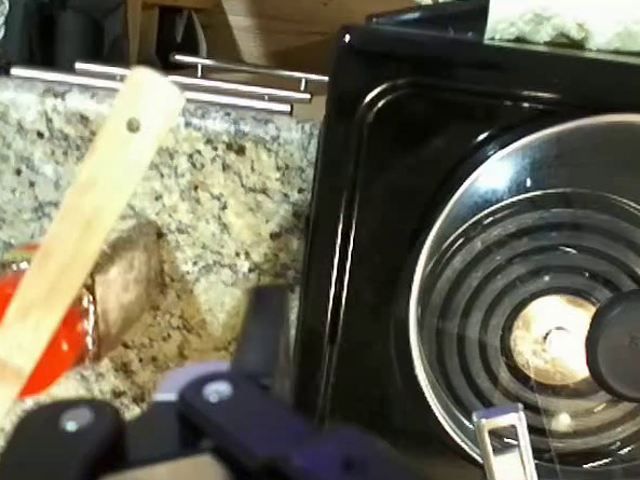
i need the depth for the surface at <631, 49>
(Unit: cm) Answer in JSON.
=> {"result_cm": 47.0}
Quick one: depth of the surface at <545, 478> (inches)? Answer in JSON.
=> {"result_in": 17.5}
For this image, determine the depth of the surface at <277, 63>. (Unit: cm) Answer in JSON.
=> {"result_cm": 130.8}
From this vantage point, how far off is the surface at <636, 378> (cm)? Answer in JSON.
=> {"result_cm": 34.8}
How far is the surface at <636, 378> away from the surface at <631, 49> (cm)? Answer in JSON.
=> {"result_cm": 22.1}
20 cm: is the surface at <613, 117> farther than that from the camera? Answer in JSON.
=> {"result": true}
